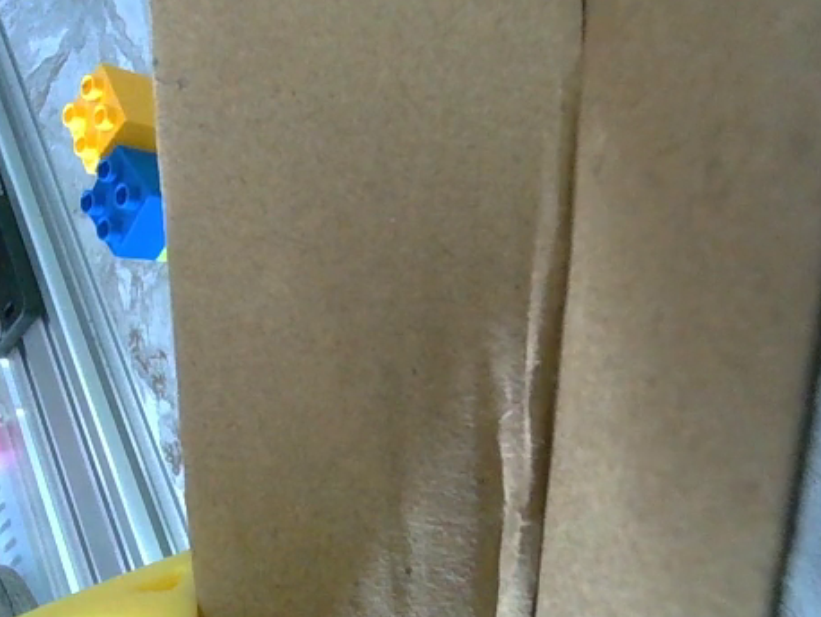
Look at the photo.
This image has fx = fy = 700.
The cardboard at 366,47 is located 6.8 centimetres from the end effector's fingertips.
